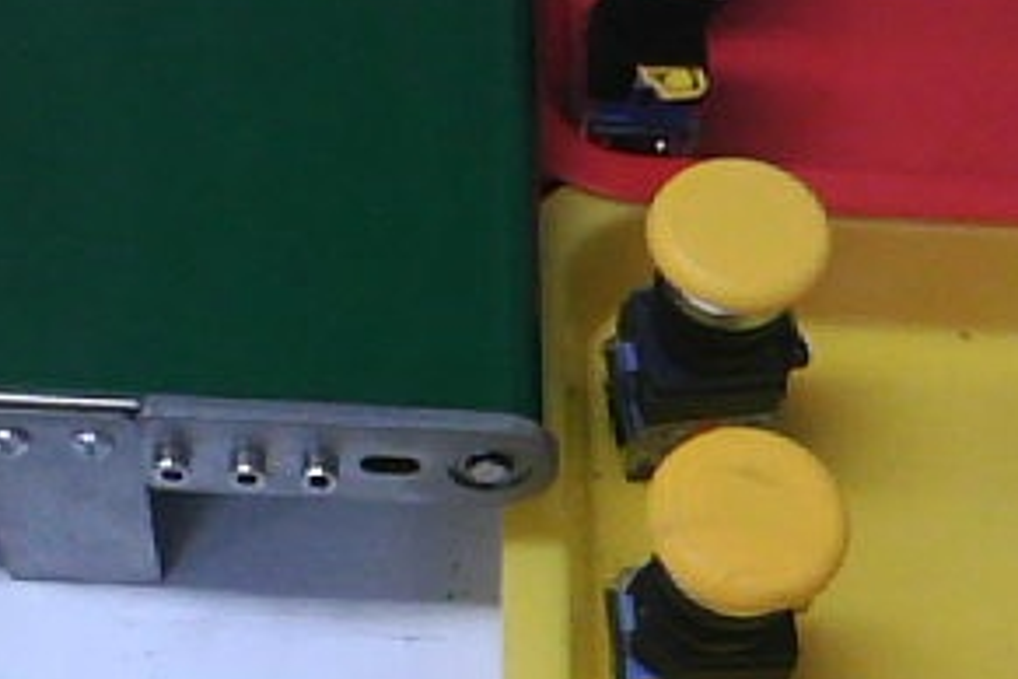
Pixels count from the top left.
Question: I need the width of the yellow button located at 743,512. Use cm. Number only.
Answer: 3.6

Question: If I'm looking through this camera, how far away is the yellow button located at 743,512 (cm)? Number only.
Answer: 31.7

